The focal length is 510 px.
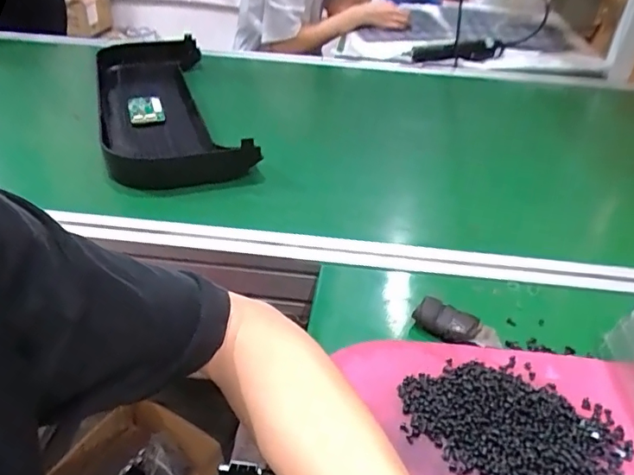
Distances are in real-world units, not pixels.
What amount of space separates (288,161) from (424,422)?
4.109 feet

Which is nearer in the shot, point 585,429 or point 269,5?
point 585,429

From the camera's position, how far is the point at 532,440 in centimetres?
34.7

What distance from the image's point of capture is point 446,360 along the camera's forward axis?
40.3cm

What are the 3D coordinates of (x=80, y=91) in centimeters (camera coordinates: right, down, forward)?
(-70.4, -43.4, 152.5)

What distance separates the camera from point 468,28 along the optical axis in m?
1.259

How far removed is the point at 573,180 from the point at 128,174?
3.074 ft

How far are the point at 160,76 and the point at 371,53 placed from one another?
0.455 meters

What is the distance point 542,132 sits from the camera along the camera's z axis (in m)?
1.001

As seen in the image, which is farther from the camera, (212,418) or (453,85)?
(212,418)

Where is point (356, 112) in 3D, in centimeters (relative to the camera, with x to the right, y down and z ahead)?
(9.3, -29.5, 121.1)

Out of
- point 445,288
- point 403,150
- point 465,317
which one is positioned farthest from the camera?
point 403,150

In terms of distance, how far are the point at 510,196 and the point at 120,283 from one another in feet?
3.584

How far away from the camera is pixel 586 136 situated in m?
1.001

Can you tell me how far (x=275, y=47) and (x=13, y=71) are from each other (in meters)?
0.748

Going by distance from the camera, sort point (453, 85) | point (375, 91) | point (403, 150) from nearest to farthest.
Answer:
point (453, 85) < point (375, 91) < point (403, 150)

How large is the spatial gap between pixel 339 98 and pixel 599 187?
612 mm

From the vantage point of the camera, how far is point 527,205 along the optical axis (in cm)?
121.4

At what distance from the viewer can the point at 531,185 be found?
1165 millimetres

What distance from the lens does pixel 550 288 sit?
49.3cm

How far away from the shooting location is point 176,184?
633 millimetres

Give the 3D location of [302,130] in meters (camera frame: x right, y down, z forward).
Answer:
(-0.040, -0.297, 1.425)

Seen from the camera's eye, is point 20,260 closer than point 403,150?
Yes
